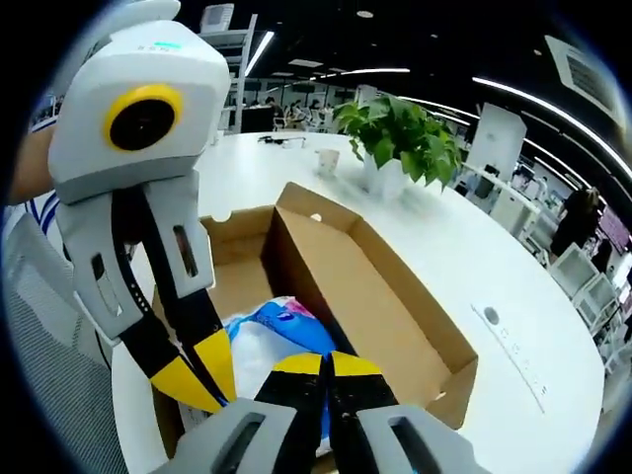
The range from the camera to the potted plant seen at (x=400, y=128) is 416 mm.
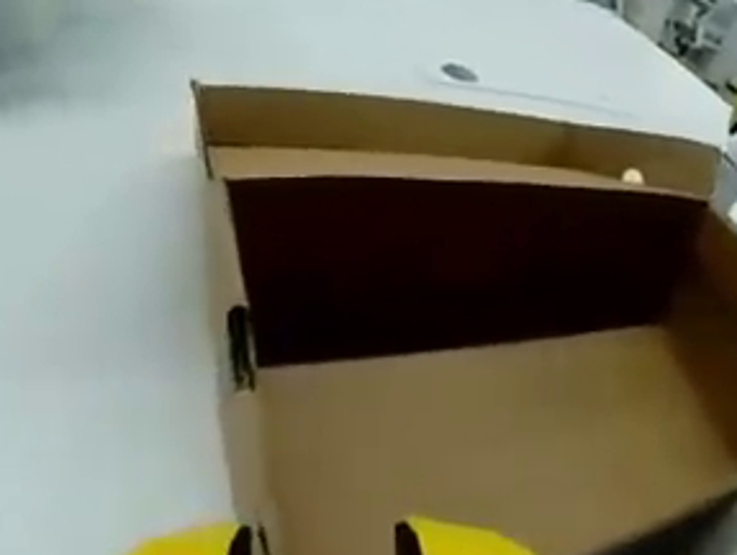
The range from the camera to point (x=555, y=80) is 606 mm.
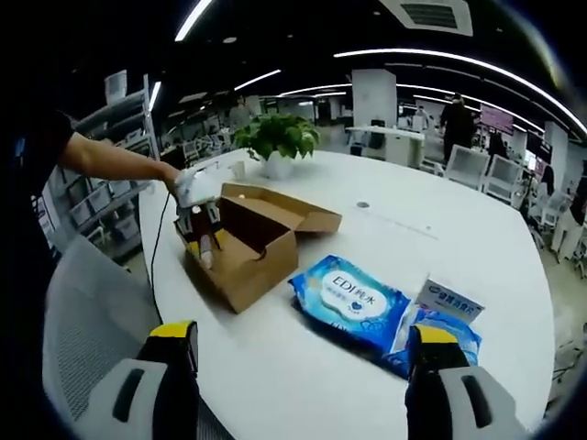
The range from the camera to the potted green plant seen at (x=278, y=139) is 702 mm.
